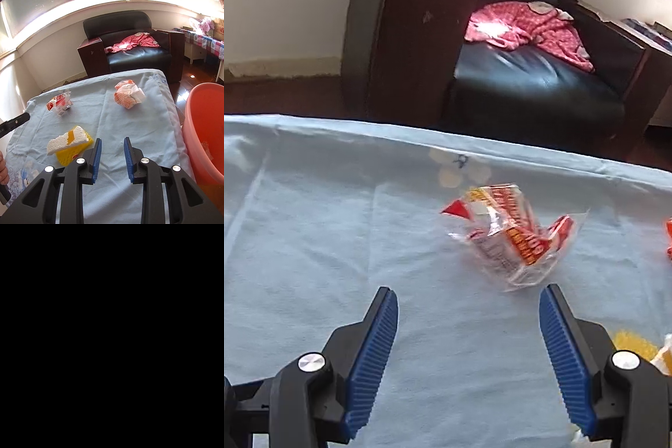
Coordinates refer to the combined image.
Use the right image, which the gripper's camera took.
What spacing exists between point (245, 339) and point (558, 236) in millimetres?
182

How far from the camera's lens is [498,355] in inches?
7.40

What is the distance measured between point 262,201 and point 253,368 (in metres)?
0.115

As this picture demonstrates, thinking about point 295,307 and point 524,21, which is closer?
point 295,307

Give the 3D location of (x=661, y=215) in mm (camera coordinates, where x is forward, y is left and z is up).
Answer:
(310, -212, 6)

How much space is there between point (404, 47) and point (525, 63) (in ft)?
1.266

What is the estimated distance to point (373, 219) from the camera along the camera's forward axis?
0.765 feet

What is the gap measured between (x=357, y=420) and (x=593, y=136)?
3.407ft

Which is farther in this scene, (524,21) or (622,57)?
(524,21)

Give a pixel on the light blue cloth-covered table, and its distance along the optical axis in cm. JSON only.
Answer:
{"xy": [301, 276], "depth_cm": 19.3}

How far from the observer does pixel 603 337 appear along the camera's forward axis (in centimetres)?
8.7

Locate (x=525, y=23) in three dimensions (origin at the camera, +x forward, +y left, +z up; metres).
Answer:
(1.011, -0.246, 0.655)

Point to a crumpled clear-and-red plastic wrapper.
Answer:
[513,238]

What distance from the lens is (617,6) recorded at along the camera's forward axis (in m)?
1.423

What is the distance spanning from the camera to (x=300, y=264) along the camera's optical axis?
0.197 metres

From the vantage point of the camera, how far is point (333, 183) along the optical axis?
0.799ft

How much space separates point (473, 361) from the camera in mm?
183

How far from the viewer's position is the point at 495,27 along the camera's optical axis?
94.5 cm

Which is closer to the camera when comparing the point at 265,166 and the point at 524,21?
the point at 265,166
